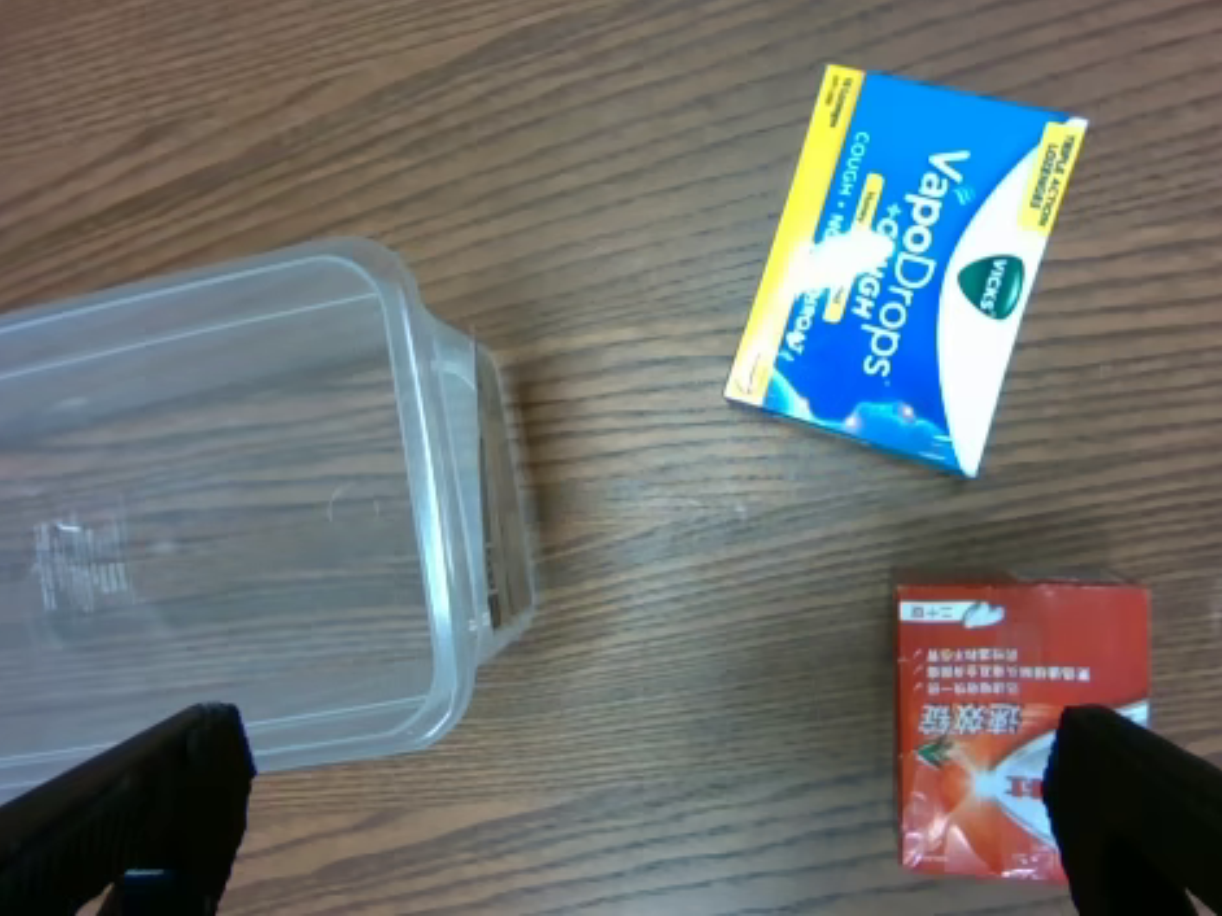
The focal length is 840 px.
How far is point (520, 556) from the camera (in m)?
0.301
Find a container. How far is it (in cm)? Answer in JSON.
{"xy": [203, 445], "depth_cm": 33.5}
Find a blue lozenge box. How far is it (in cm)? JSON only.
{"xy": [935, 172], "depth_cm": 25.9}
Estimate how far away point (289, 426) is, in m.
0.328
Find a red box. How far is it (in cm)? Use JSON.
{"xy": [1020, 647], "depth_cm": 24.8}
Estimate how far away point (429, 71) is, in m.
0.324
